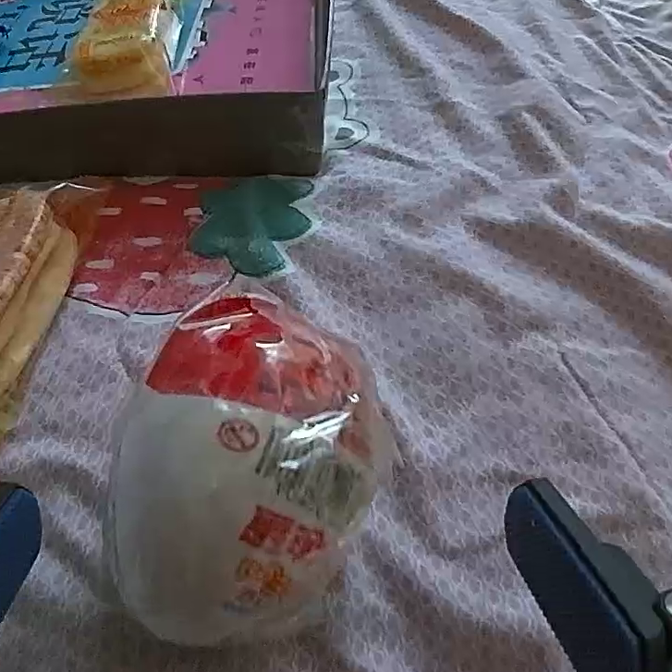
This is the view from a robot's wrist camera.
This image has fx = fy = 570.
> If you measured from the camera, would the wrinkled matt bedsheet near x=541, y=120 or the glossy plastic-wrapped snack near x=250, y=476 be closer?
the glossy plastic-wrapped snack
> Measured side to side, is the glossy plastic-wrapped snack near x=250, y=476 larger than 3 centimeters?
yes
